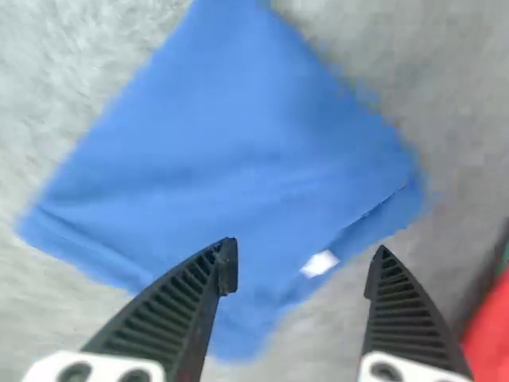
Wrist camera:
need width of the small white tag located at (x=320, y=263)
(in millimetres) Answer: 13 millimetres or so.
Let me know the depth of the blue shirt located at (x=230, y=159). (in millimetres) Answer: About 209 millimetres.
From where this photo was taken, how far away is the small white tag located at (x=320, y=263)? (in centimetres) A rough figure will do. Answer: It's about 22 centimetres away.
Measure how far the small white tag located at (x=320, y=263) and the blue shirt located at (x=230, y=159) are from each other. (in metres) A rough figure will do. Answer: ~0.08 metres
